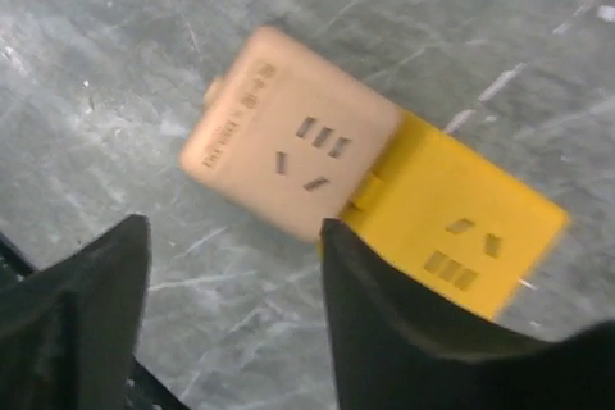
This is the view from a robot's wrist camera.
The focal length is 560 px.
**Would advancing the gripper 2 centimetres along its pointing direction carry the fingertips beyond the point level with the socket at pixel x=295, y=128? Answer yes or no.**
No

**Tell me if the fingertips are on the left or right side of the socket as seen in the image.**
Left

